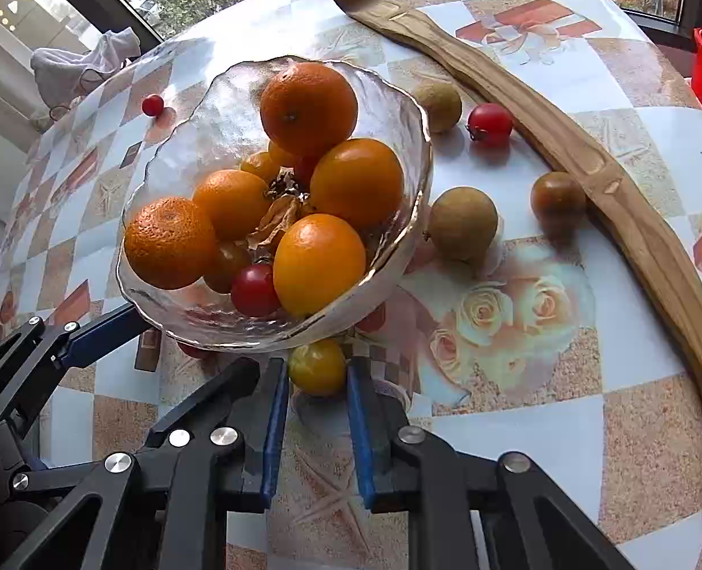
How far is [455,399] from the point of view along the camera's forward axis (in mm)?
115

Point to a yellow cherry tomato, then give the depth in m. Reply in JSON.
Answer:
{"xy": [317, 367], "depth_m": 0.114}

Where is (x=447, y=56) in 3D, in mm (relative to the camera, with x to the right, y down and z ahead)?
(55, -120, 153)

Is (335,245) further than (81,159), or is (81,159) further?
(81,159)

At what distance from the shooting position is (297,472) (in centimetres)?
12.2

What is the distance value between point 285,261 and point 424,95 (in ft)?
0.314

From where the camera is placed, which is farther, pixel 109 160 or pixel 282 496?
pixel 109 160

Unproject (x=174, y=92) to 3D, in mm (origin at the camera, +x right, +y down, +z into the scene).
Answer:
(-151, -170, 246)

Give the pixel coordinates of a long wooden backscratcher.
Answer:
(626, 217)

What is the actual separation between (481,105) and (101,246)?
0.843 ft

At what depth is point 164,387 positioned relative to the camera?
153 mm

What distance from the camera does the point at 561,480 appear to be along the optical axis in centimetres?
9.3

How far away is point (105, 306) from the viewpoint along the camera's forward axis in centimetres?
18.6

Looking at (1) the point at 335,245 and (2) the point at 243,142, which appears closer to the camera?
(1) the point at 335,245

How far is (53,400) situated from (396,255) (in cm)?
26.5

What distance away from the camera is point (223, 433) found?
76mm

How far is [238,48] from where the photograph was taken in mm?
233

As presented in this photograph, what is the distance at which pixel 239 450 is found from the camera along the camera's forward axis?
73mm

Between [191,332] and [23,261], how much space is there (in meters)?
0.355

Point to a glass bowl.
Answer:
(398, 143)
